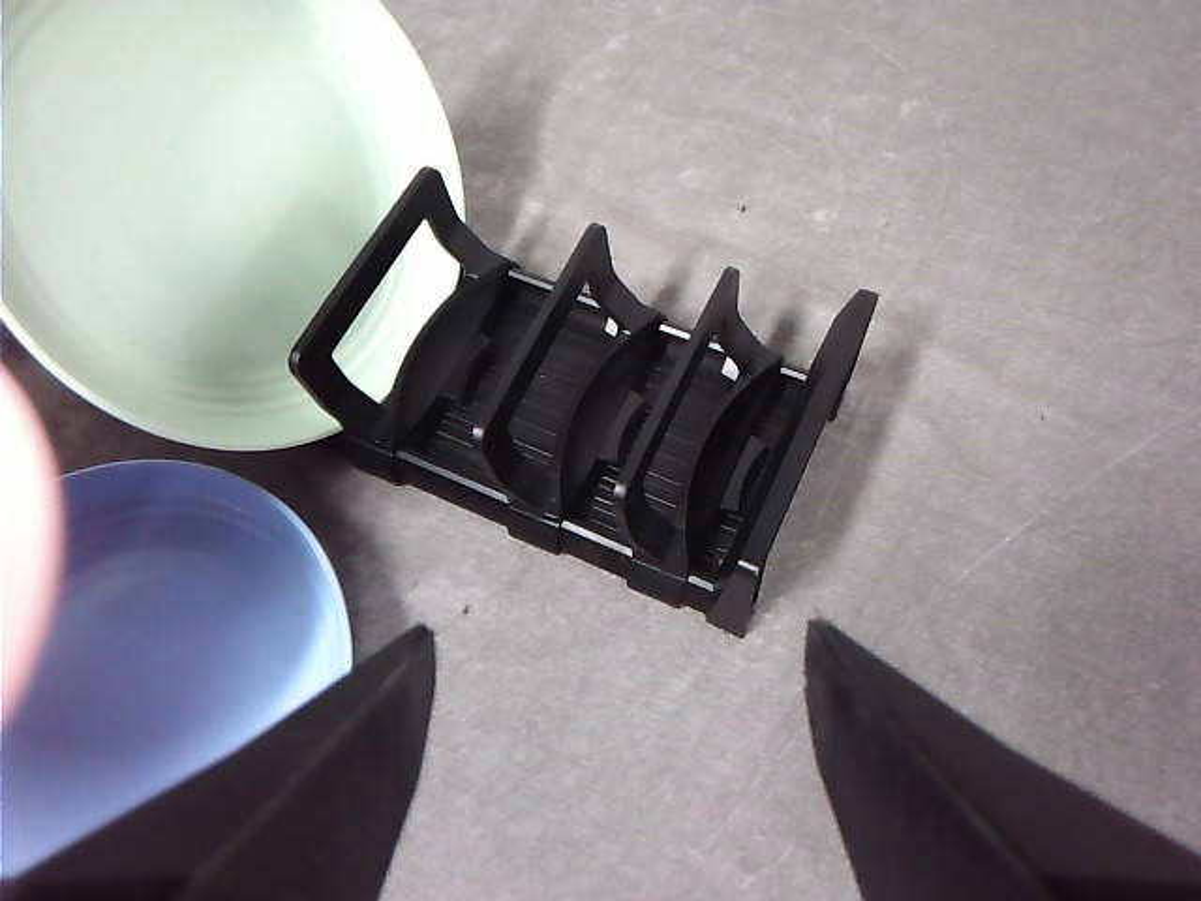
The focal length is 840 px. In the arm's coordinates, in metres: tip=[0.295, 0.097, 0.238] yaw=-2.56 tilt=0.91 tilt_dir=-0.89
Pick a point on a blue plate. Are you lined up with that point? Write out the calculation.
Blue plate: at (201, 624)
Where the gripper would land if lowered vertically: (681, 833)
Error right in the image ≈ -0.194 m
Error up in the image ≈ 0.078 m
Image right, in the arm's axes = (cos(yaw), sin(yaw)) = (cos(-2.56), sin(-2.56)) = (-0.836, -0.549)
Image up, in the arm's axes = (-sin(yaw), cos(yaw)) = (0.549, -0.836)
Move = error right × image right + error up × image up = -0.194 × (-0.836, -0.549) + 0.078 × (0.549, -0.836) = (0.205, 0.041) m
New position = tip + move = (0.295, 0.097) + (0.205, 0.041) = (0.500, 0.138) m
Length of the move = √(0.205² + 0.041²) = 0.209 m
Lined up (within 0.02 m)? 0.209 ≥ 0.02, so no
